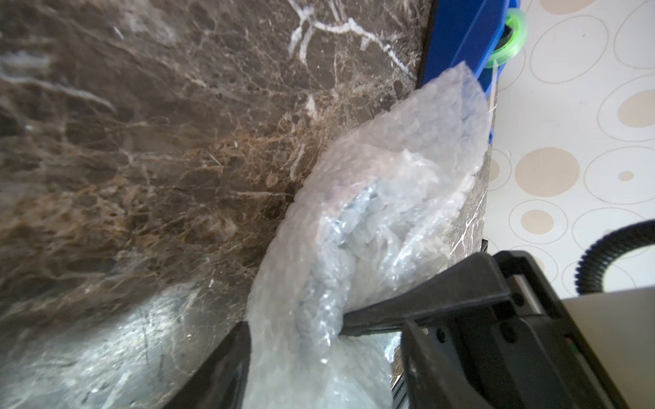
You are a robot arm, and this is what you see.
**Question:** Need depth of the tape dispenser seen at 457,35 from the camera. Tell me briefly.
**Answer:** The distance from the camera to the tape dispenser seen at 457,35 is 21.9 centimeters.

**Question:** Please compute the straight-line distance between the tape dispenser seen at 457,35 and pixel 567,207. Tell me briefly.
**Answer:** Measured in 3D, the distance from the tape dispenser seen at 457,35 to pixel 567,207 is 52.7 centimeters.

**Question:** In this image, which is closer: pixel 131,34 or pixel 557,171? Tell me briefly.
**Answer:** Comparing pixel 131,34 and pixel 557,171, the smaller distance from the camera belongs to pixel 131,34.

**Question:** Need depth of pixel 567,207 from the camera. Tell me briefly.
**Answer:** The z-distance from the camera to pixel 567,207 is 50.8 centimeters.

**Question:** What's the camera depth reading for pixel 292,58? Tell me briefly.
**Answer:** Pixel 292,58 lies at roughly 13.6 centimeters from the camera.

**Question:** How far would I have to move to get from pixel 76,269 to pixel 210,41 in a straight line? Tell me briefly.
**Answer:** From pixel 76,269 to pixel 210,41 it is 10.4 centimeters.

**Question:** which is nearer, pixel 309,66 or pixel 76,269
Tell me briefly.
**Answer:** In the depth comparison of pixel 309,66 and pixel 76,269, the closer one is pixel 76,269.

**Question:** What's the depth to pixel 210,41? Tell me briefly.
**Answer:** From where the picture was taken, pixel 210,41 is about 10.6 centimeters away.

